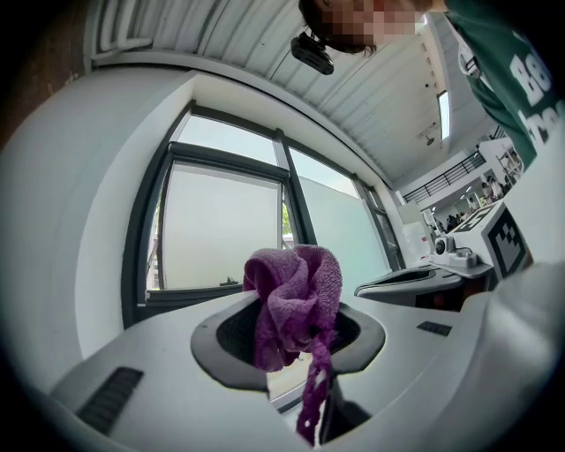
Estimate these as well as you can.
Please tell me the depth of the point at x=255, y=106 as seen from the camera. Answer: Close to 0.990 m.
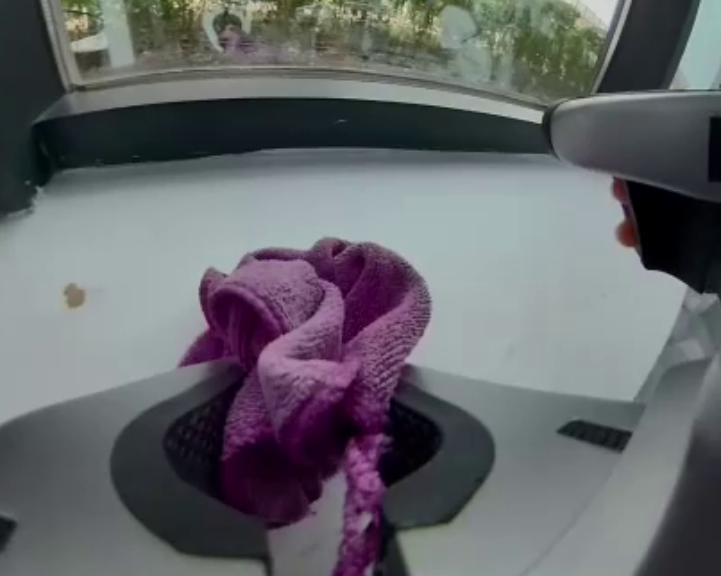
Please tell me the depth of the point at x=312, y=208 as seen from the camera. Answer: Close to 0.185 m.
